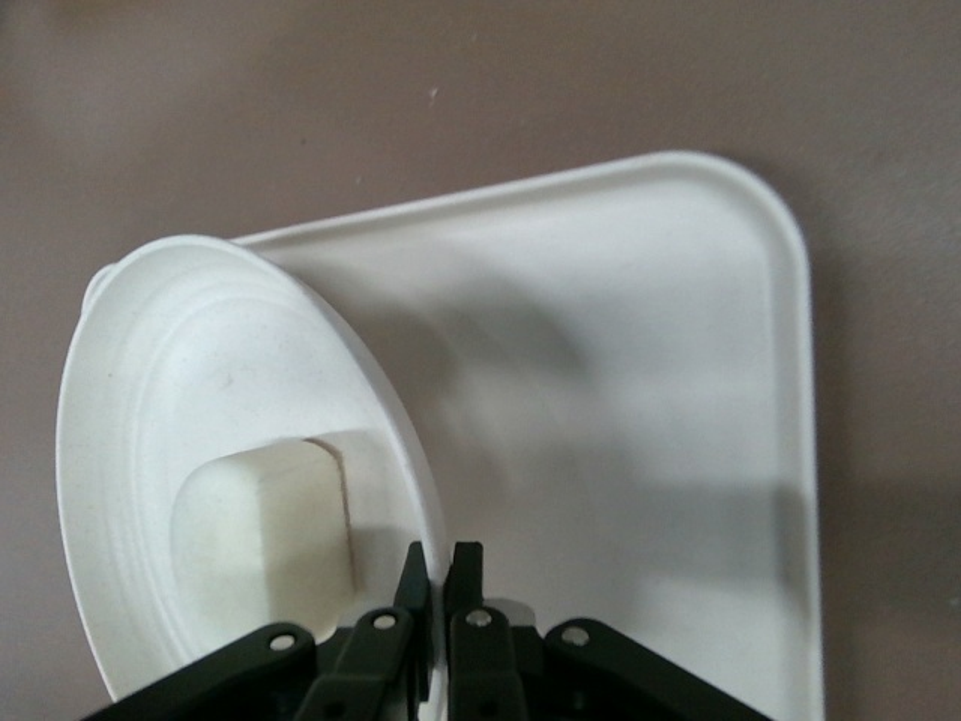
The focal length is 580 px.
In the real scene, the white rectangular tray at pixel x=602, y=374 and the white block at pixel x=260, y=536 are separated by 0.105 m, point to point.
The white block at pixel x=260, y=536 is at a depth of 0.152 m.
